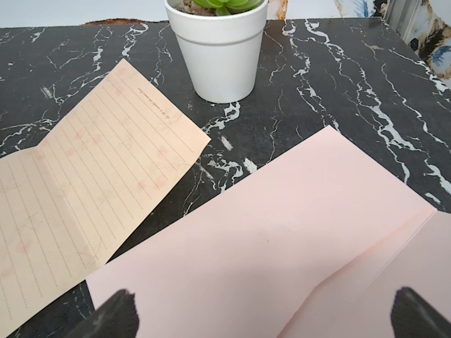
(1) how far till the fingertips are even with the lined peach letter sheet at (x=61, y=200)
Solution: Approx. 100 millimetres.
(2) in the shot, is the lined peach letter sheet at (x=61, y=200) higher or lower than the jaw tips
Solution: Higher.
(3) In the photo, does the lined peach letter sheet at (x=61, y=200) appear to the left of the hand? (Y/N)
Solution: Y.
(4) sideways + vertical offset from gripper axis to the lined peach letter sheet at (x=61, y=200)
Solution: Left 151 millimetres; down 37 millimetres.
